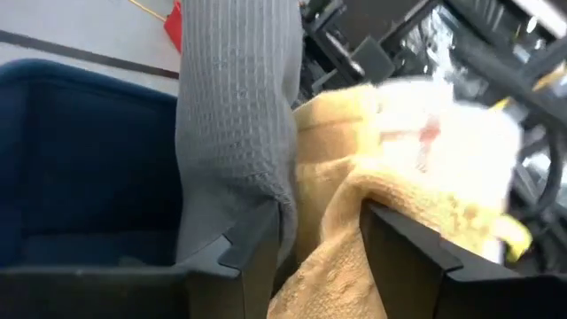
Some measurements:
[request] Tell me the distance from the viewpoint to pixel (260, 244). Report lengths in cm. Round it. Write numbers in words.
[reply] seven centimetres
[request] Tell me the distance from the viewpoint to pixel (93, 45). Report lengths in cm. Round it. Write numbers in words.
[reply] one hundred fifty-one centimetres
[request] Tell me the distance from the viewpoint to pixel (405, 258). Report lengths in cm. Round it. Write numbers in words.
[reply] seven centimetres
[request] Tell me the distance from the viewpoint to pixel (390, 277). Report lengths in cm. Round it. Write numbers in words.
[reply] eight centimetres
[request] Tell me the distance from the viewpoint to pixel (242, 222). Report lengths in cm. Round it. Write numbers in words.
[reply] eight centimetres
